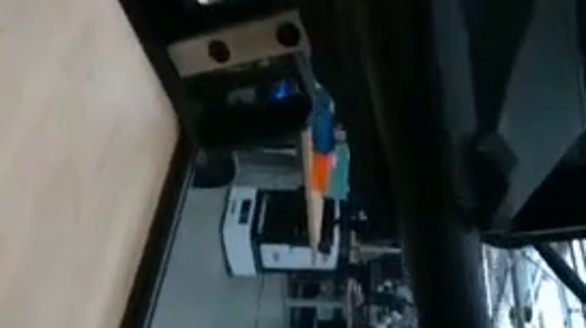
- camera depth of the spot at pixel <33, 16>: 43.5 centimeters.
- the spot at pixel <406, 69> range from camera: 9.1 centimeters.
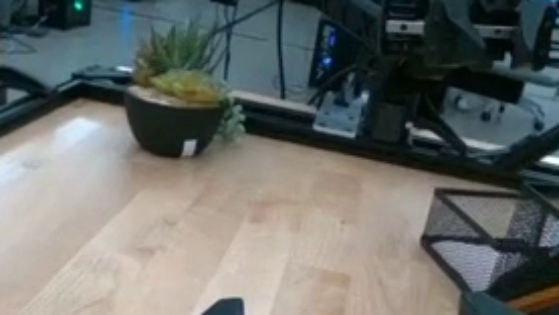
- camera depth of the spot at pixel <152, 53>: 67.5 centimeters.
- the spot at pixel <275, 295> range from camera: 44.1 centimeters.
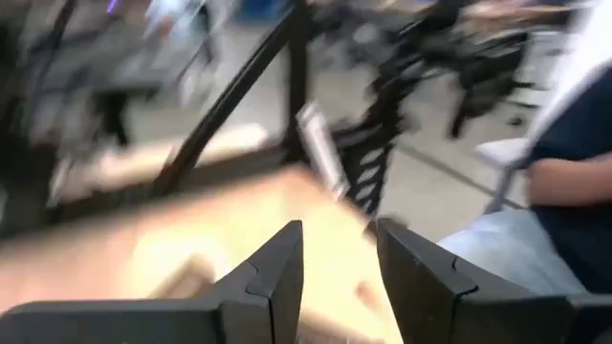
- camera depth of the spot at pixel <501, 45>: 44.5 centimeters.
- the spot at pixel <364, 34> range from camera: 63.9 centimeters.
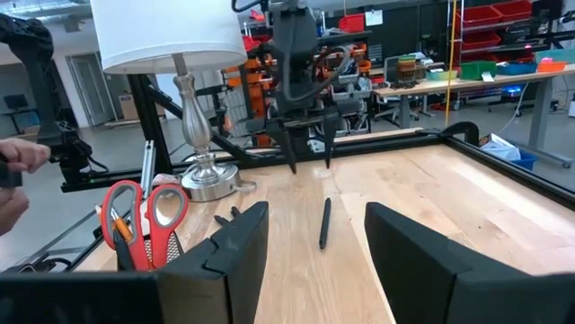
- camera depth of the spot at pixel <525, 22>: 342.6 centimeters.
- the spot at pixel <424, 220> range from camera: 42.3 centimeters.
